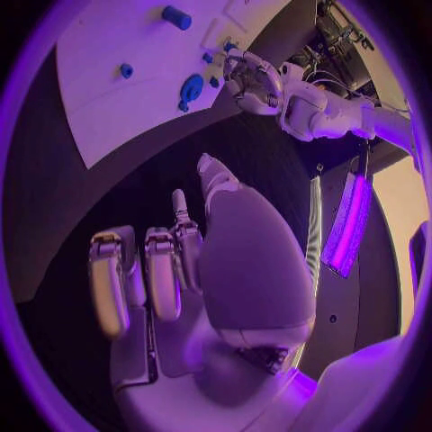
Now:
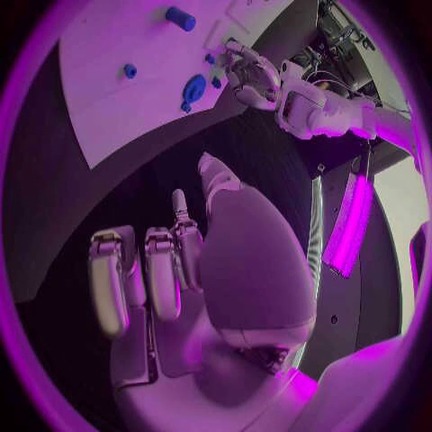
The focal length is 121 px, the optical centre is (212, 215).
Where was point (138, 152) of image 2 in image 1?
[135, 152]
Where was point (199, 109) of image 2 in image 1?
[197, 108]
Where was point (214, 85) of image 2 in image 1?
[212, 84]
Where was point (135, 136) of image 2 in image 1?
[132, 135]
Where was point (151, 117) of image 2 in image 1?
[149, 117]
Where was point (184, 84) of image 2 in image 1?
[181, 83]
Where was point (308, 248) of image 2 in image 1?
[307, 248]
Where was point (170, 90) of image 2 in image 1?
[167, 90]
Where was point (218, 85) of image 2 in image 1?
[216, 85]
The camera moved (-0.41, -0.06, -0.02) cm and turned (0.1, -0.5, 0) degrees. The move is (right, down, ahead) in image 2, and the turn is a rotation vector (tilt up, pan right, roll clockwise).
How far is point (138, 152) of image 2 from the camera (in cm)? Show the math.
In image 1: (135, 152)
Lens distortion: too large to triangulate
Depth by eye ≈ 26.6 cm
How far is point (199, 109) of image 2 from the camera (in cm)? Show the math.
In image 1: (197, 108)
Lens distortion: too large to triangulate
Depth by eye ≈ 31.7 cm
